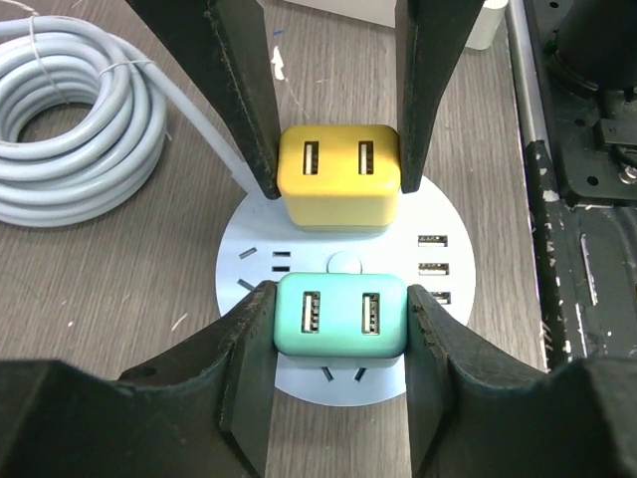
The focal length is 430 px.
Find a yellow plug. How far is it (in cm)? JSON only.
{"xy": [338, 178], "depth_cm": 13.6}
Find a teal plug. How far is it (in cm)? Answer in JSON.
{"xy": [341, 315], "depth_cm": 12.7}
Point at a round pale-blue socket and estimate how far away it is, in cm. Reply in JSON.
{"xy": [246, 254], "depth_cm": 18.2}
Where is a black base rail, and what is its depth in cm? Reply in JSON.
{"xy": [620, 250], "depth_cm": 22.8}
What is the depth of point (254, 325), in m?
0.10
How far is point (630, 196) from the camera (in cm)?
23.1
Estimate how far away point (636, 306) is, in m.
0.22
